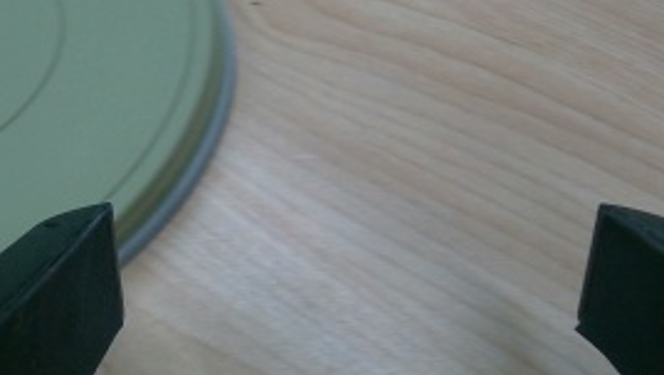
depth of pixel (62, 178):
124 millimeters
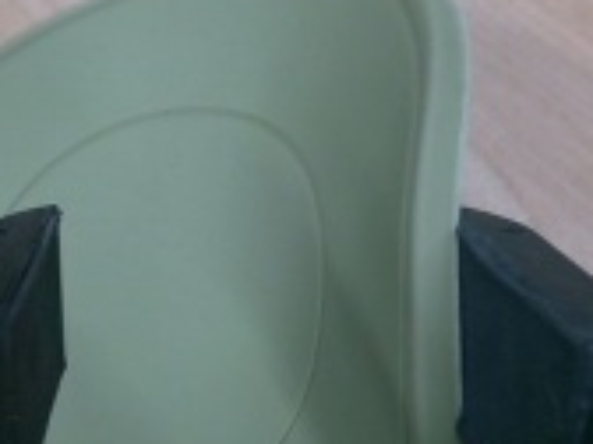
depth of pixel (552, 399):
79 millimeters
